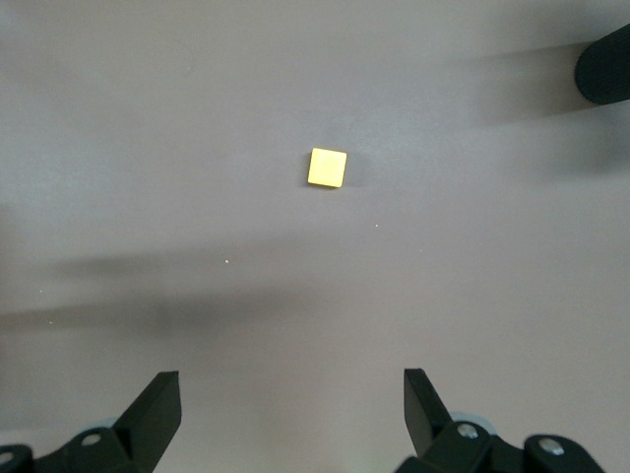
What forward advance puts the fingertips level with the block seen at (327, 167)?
391 millimeters
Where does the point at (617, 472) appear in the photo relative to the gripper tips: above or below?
Below
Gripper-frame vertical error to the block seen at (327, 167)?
Up by 116 millimeters
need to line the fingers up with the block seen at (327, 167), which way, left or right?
Right
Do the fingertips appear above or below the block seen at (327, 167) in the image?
Below
